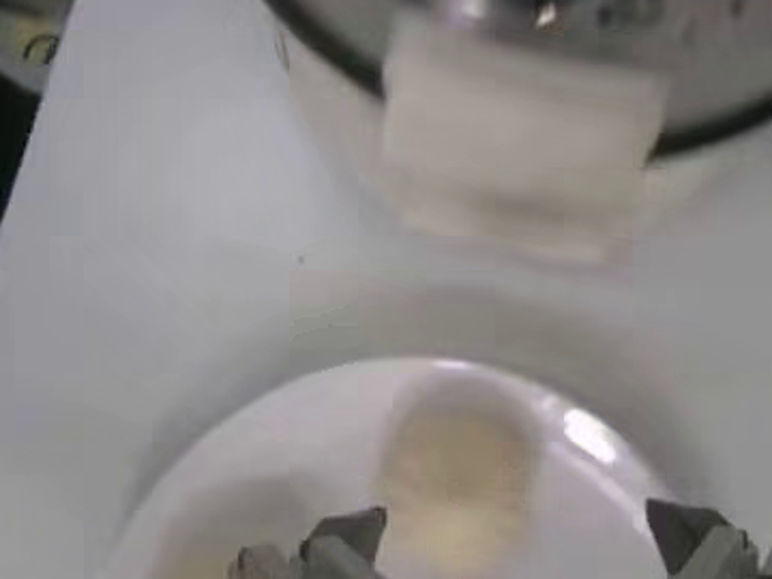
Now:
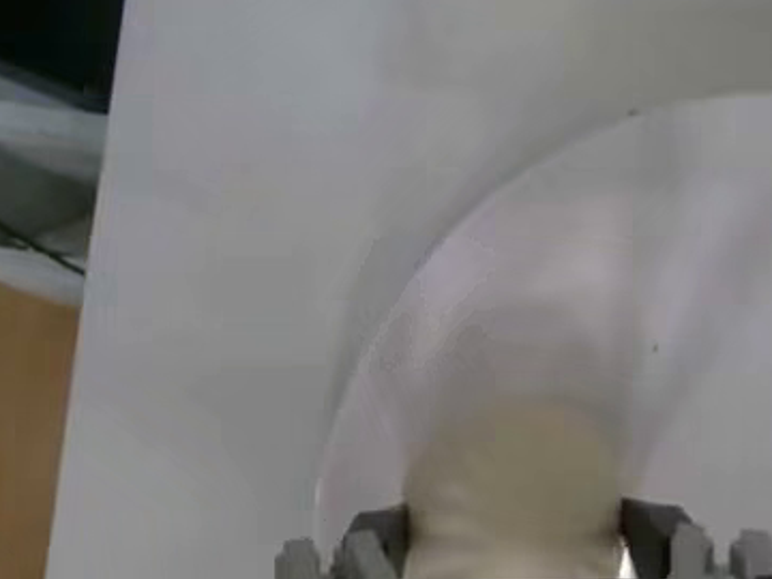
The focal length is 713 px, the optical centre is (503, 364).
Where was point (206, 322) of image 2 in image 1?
[22, 471]
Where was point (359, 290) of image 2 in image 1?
[146, 455]
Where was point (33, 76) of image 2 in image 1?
out of view
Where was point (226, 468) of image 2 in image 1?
out of view
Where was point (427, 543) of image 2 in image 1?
out of view
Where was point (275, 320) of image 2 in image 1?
[78, 473]
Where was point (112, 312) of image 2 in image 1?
out of view
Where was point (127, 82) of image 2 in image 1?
out of view
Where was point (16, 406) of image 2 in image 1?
out of view
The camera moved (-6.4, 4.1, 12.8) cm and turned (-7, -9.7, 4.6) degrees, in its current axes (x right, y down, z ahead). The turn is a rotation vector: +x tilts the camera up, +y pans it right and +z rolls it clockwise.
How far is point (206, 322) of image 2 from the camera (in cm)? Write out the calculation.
Same point in image 1: (22, 471)
Lens distortion: small
Without the rotation = (22, 471) rotated by (7, 9.7, -4.6) degrees = (191, 407)
Parallax in y = 407 − 322 = 85 px
Pixels from centre = 407 − 364 = 43 px
Depth = (focal length × move down − pixels from centre × move ahead) ÷ parallax = (713 × 4.1 − 43 × 12.8) ÷ 85 = (2923.3 − 550.4) ÷ 85 = 2372.9 ÷ 85 = 27.9 cm
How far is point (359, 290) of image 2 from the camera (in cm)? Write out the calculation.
Same point in image 1: (146, 455)
Lens distortion: small
Without the rotation = (146, 455) rotated by (7, 9.7, -4.6) degrees = (293, 386)
Parallax in y = 386 − 290 = 96 px
Pixels from centre = 386 − 364 = 22 px
Depth = (focal length × move down − pixels from centre × move ahead) ÷ parallax = (713 × 4.1 − 22 × 12.8) ÷ 96 = (2923.3 − 281.6) ÷ 96 = 2641.7 ÷ 96 = 27.5 cm
